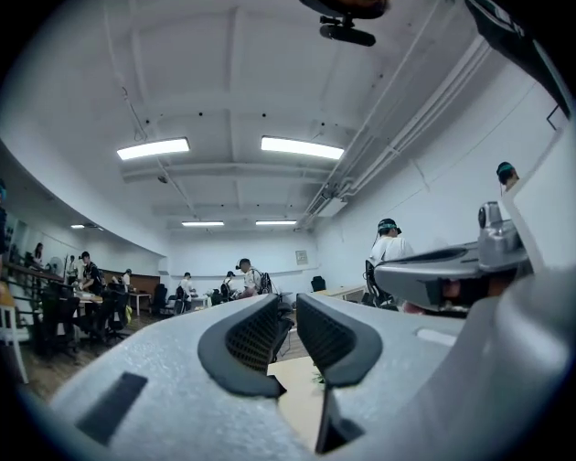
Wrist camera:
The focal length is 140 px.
How much distance separates the camera from point (311, 217)?
4.67 m

distance camera point (231, 161)
2.62 m

Estimate how far point (360, 240) lies from point (306, 206) in the physical scene.
2.07 m

I'd like the distance from the camera to point (306, 206).
4.58 m

If you measured straight from point (282, 334) to point (231, 161) with a ruler, what would you get?
3.04 m

